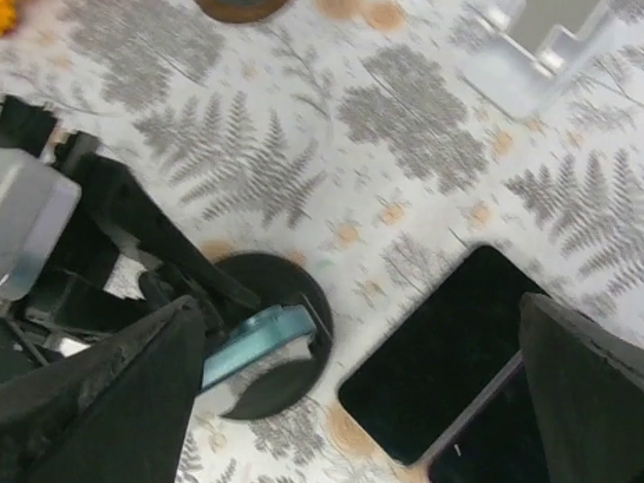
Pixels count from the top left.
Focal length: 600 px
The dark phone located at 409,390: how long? I'd say 144 millimeters.
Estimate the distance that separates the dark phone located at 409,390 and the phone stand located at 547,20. About 257 millimeters.
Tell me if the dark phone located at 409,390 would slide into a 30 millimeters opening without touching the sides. nope
